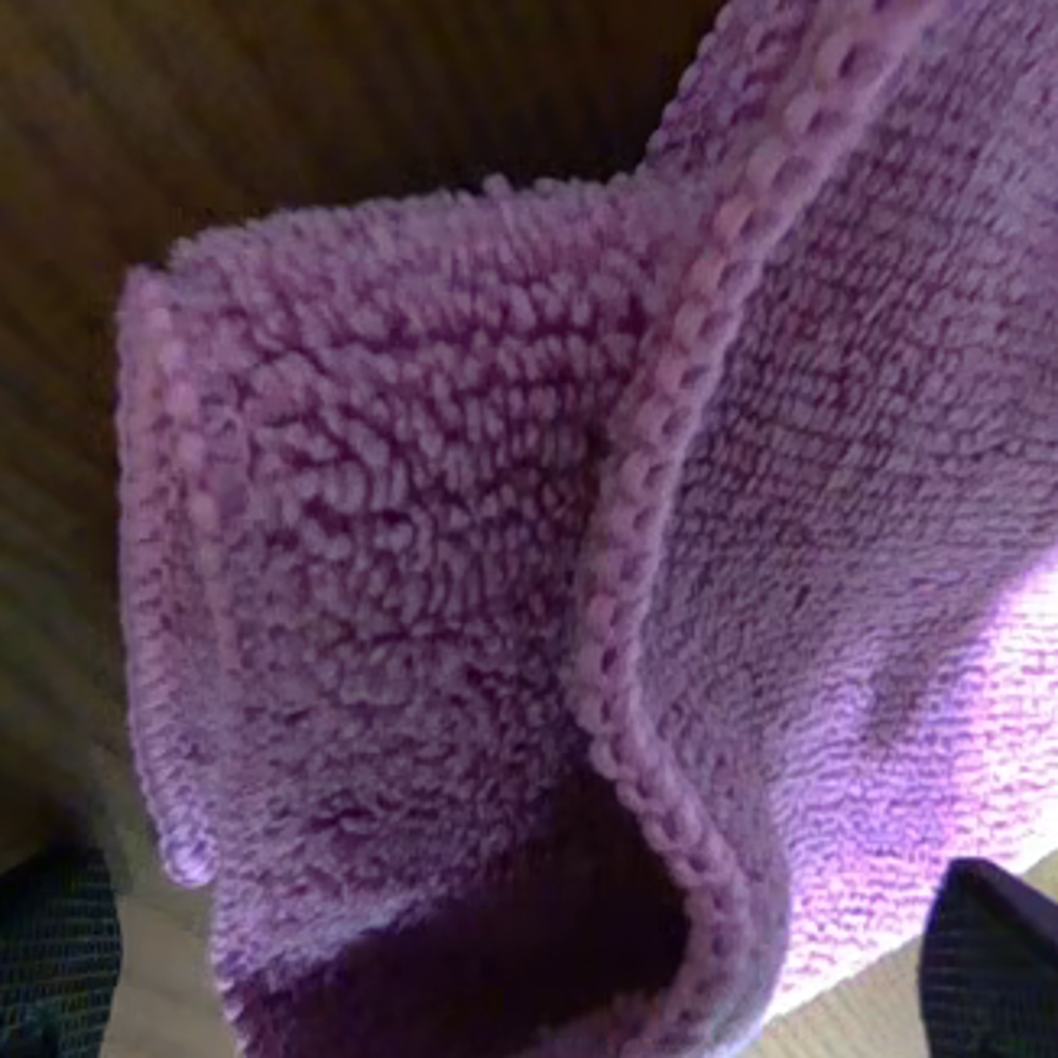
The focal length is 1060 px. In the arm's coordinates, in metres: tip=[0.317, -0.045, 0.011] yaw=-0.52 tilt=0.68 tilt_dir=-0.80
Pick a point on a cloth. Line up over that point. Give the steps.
Cloth: at (731, 504)
Where the gripper would land: (502, 905)
Error right in the picture ≈ 0.015 m
Error up in the picture ≈ 0.041 m
Picture right, in the arm's axes = (cos(yaw), sin(yaw)) = (cos(-0.52), sin(-0.52)) = (0.868, -0.497)
Picture up, in the arm's axes = (-sin(yaw), cos(yaw)) = (0.497, 0.868)
Move = error right × picture right + error up × picture up = 0.015 × (0.868, -0.497) + 0.041 × (0.497, 0.868) = (0.033, 0.028) m
Target = tip + move = (0.317, -0.045) + (0.033, 0.028) = (0.350, -0.017) m
Distance to move = √(0.033² + 0.028²) = 0.043 m
Lined up already (within 0.02 m)? 0.043 ≥ 0.02, so no
